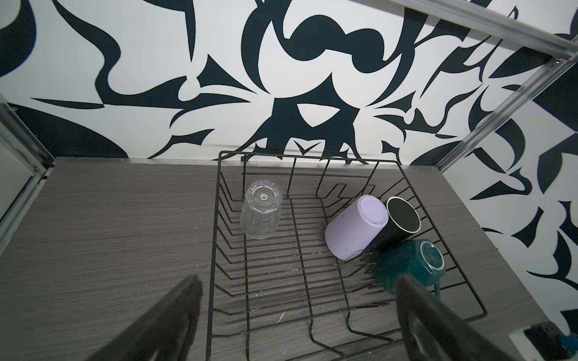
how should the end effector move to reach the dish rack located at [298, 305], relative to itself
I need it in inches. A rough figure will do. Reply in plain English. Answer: The fingertips will meet the dish rack after a gripper-frame move of 0 inches right, 11 inches down and 7 inches forward.
